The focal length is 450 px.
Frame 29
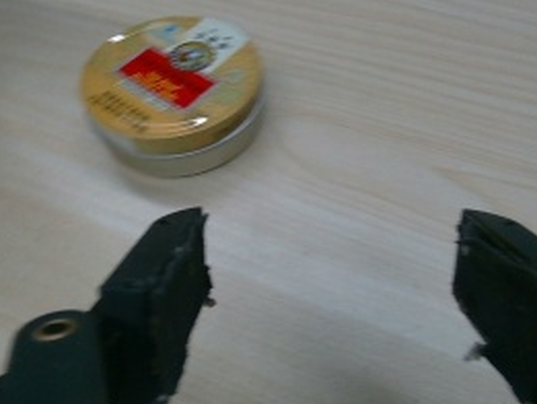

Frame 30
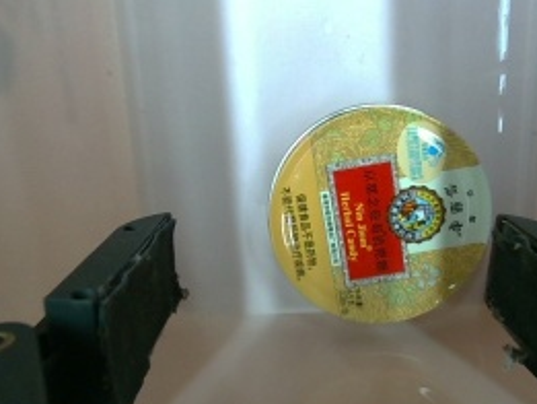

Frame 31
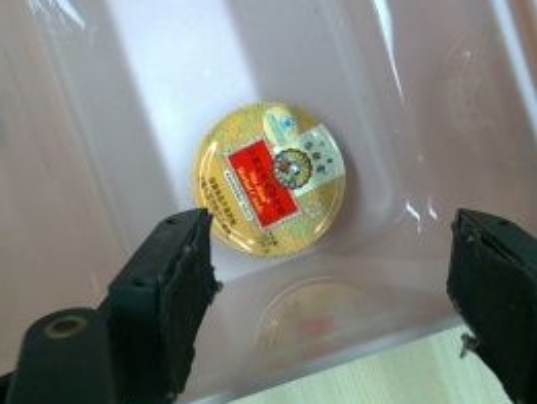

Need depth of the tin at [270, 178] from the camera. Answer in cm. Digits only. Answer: 20
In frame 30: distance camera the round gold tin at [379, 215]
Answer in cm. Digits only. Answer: 14
